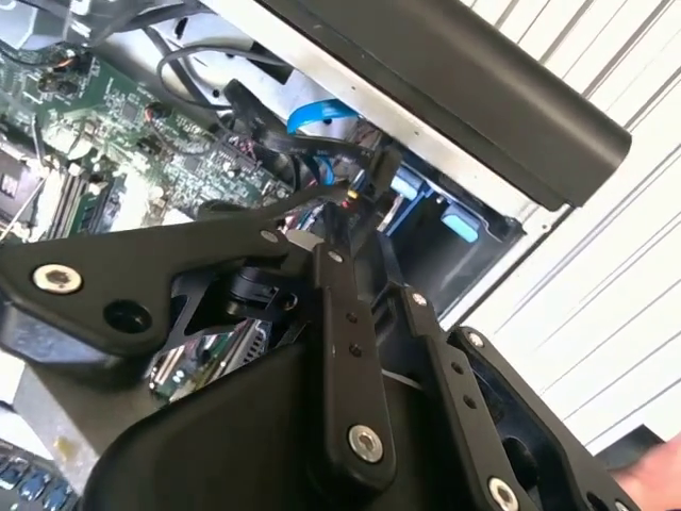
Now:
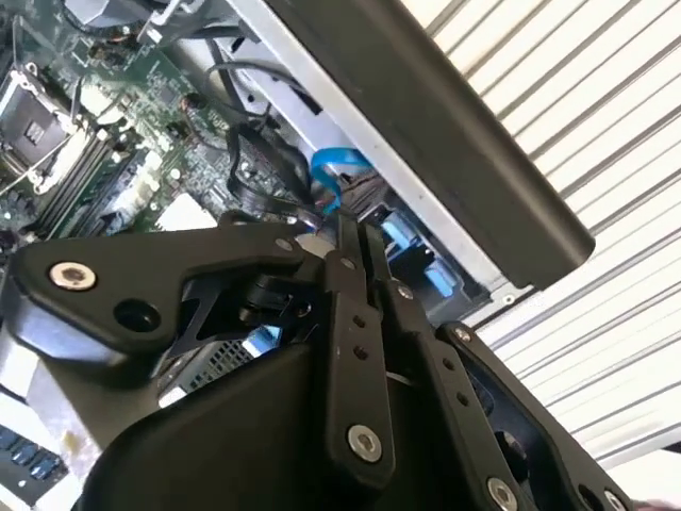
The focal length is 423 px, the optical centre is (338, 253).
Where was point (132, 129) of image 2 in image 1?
[104, 157]
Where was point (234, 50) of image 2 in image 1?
[179, 35]
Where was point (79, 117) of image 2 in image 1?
[48, 158]
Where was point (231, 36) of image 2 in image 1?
[172, 18]
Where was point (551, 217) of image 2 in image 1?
[574, 119]
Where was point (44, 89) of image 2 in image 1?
[5, 138]
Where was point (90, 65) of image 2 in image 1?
[45, 100]
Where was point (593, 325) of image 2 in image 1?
[634, 246]
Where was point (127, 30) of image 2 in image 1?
[70, 52]
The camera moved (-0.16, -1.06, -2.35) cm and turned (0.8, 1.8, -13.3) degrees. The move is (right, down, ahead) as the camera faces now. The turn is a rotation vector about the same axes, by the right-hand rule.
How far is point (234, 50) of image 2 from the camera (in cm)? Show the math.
Match in image 1: (179, 35)
Lens distortion: small
Corrected for the turn = (179, 35) rotated by (-0.8, -1.8, 13.3) degrees = (219, 8)
Parallax in y = 8 - 50 = -42 px
Pixels from centre = 8 - 253 = -245 px
Depth = (focal length * move down - pixels from centre * move ahead) / parallax = (423 * (-1.06) - (-245) * (-2.35)) / (-42) = (-448.38 - 575.75) / (-42) = -1024.13 / (-42) = 24.4 cm
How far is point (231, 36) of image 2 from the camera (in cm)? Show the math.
Match in image 1: (172, 18)
Lens distortion: small
Corrected for the turn = (172, 18) rotated by (-0.8, -1.8, 13.3) degrees = (216, -10)
Parallax in y = -10 - 36 = -46 px
Pixels from centre = -10 - 253 = -263 px
Depth = (focal length * move down - pixels from centre * move ahead) / parallax = (423 * (-1.06) - (-263) * (-2.35)) / (-46) = (-448.38 - 618.05) / (-46) = -1066.43 / (-46) = 23.2 cm
